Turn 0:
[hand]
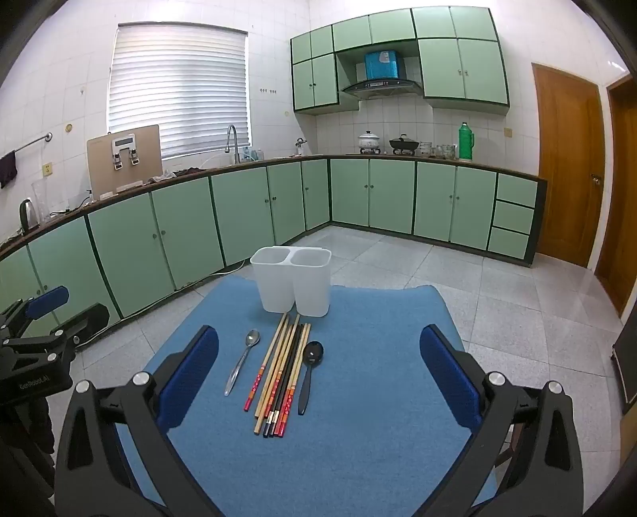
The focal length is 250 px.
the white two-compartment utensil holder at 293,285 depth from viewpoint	47 cm
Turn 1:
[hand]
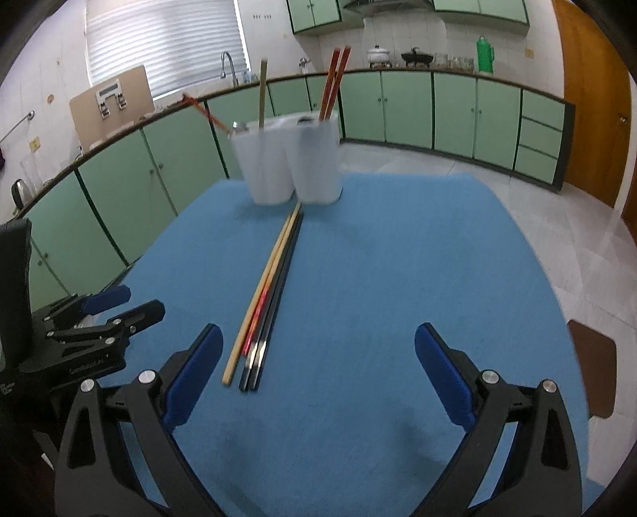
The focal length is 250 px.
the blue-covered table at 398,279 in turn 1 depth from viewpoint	23 cm
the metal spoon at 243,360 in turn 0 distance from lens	40 cm
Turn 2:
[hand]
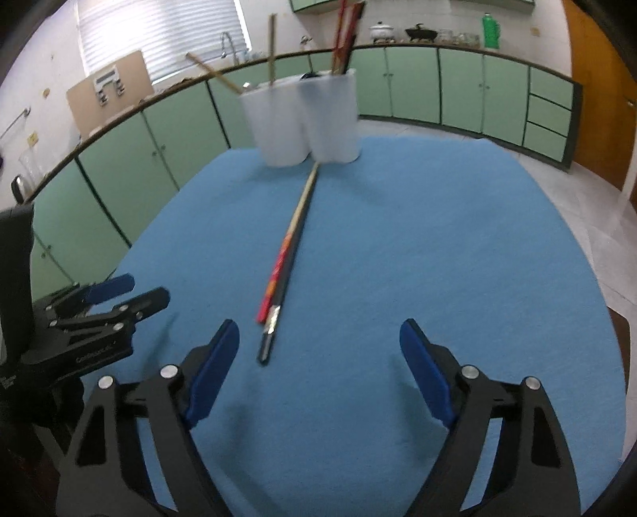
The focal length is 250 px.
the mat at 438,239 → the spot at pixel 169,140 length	148 cm
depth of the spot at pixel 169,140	109 cm
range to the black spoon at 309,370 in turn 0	38 cm
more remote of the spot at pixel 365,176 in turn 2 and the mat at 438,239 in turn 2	the spot at pixel 365,176 in turn 2
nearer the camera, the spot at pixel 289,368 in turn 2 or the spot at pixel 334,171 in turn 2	the spot at pixel 289,368 in turn 2
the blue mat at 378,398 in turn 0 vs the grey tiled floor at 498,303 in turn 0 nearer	the blue mat
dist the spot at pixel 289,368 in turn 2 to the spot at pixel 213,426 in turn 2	7 cm
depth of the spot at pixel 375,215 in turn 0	241 cm
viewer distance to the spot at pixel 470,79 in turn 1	118 cm
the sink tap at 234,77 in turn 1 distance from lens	155 cm
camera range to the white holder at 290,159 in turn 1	31 cm
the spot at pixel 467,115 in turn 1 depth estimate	140 cm
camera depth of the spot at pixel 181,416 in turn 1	6 cm
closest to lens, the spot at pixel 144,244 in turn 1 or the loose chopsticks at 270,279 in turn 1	the loose chopsticks at 270,279 in turn 1
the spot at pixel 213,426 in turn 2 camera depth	12 cm
